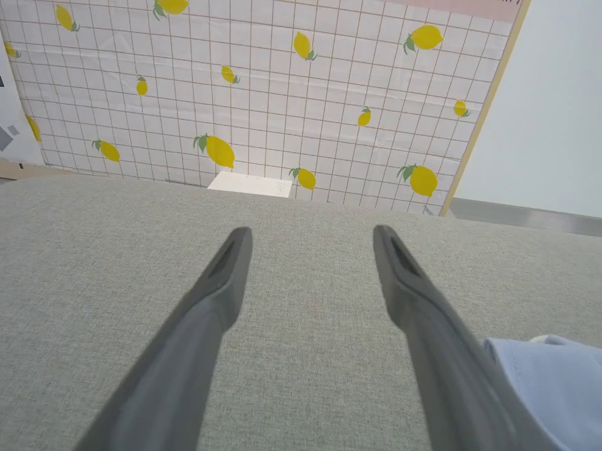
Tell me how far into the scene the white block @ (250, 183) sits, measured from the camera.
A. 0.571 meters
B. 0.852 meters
B
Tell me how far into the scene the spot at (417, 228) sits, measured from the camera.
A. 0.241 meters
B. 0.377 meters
B
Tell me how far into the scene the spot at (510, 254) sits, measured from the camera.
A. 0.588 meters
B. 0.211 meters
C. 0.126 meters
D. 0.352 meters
D
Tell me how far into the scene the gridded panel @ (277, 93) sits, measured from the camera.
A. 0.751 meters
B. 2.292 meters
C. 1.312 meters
A
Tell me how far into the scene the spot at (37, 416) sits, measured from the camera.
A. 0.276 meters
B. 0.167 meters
B
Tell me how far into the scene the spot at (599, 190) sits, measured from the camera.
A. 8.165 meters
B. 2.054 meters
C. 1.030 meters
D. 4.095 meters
C
